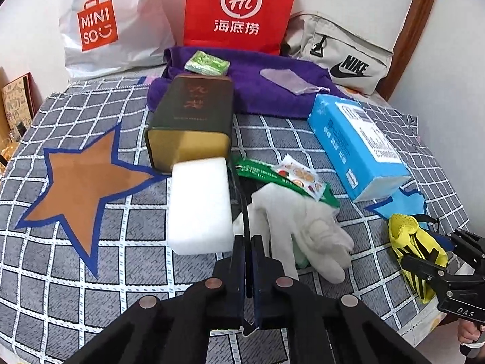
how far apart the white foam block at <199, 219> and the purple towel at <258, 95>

8.1 inches

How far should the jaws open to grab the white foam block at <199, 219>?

2.0 inches

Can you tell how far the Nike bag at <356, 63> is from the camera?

16.6 inches

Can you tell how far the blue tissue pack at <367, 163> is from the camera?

8.0 inches

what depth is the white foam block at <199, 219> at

6.0 inches

